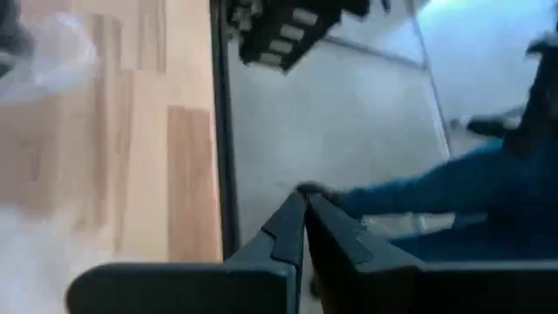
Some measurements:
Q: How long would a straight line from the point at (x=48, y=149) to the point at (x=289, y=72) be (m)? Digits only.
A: 1.35
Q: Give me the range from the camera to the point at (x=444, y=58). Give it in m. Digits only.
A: 2.34
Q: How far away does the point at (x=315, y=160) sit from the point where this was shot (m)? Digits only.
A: 1.40
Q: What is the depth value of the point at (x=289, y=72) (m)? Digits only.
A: 1.49
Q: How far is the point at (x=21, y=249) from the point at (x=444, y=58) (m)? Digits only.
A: 2.80
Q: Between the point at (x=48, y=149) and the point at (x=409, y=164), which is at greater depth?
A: point at (x=409, y=164)
